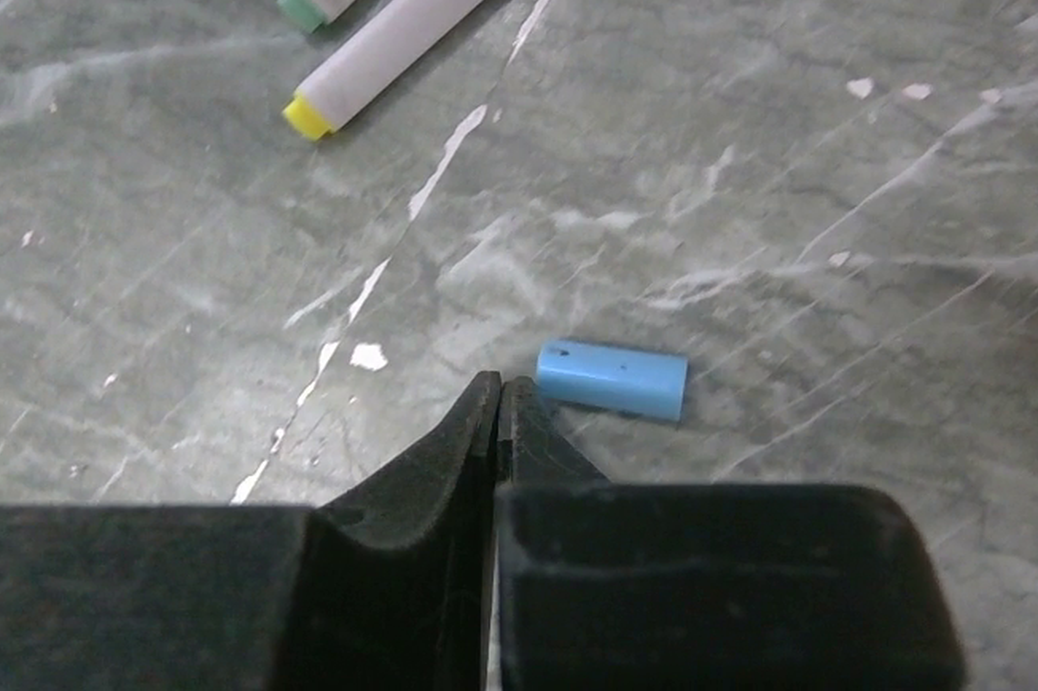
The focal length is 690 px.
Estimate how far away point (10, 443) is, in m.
0.184
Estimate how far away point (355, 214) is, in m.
0.164
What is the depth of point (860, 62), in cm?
14.1
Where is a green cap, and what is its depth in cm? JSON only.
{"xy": [296, 7], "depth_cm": 15.9}
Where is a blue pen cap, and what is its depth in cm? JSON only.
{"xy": [596, 376], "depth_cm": 14.1}
